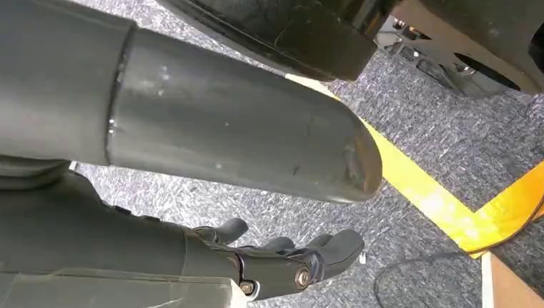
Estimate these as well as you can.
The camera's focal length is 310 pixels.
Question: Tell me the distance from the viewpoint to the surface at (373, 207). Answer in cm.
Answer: 60.7 cm.

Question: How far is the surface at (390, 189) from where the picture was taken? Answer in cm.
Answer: 58.6 cm.

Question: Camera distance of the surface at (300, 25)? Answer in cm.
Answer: 9.0 cm.

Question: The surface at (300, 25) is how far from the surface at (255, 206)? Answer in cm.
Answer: 70.5 cm.

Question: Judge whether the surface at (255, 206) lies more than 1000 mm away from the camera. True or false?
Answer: False.

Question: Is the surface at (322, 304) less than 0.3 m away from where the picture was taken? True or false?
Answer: False.

